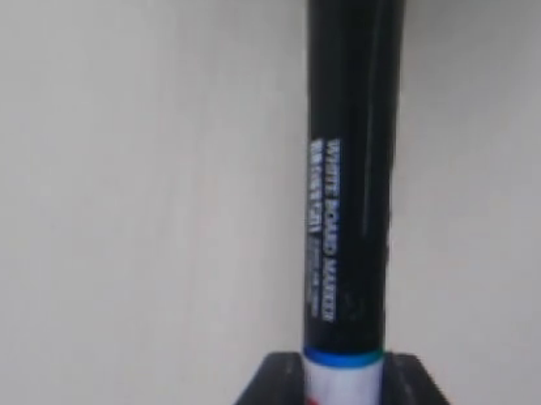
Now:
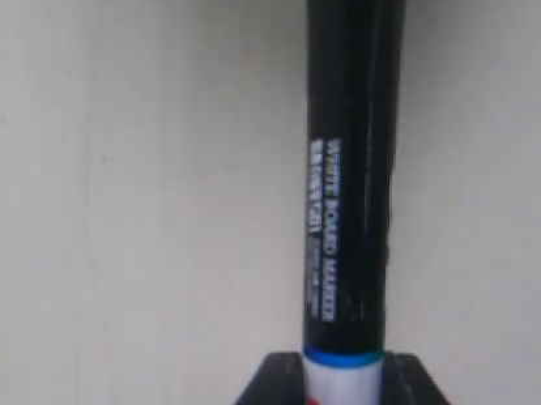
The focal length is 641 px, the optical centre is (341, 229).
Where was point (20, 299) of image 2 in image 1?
[128, 158]
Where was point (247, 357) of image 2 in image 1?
hidden
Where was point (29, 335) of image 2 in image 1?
[129, 197]
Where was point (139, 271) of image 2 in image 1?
[249, 133]
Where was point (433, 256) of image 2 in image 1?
[535, 130]
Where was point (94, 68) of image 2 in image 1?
out of view
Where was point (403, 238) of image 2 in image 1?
[509, 108]
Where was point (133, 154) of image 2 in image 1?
[269, 9]
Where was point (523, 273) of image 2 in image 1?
out of view
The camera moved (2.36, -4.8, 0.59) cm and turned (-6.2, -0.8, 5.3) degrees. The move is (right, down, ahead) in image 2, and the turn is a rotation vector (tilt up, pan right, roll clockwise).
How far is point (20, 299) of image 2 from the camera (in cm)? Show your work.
In image 1: (128, 158)
Lens distortion: small
Corrected for the turn = (128, 158) rotated by (6.2, 0.8, -5.3) degrees = (126, 107)
Shift in y = 107 − 299 = -192 px
Pixels from centre = 107 − 229 = -122 px
Depth = (focal length × move down − pixels from centre × move ahead) ÷ shift = (641 × (-4.8) − (-122) × 0.59) ÷ (-192) = (-3076.8 − (-71.98)) ÷ (-192) = -3004.82 ÷ (-192) = 15.7 cm
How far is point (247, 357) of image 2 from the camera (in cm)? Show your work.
In image 1: hidden, so can't triangulate
Depth by eye ≈ 15.7 cm
